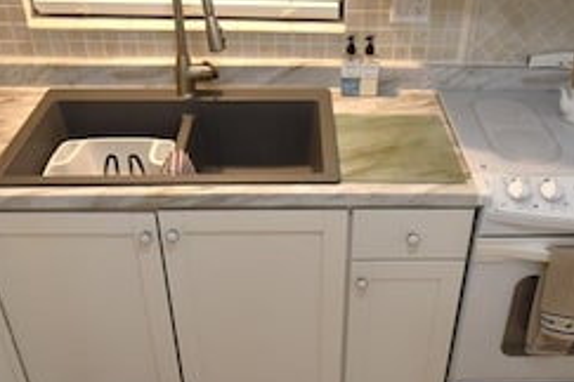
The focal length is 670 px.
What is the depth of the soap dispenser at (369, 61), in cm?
191.3
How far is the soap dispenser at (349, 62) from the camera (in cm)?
191.0
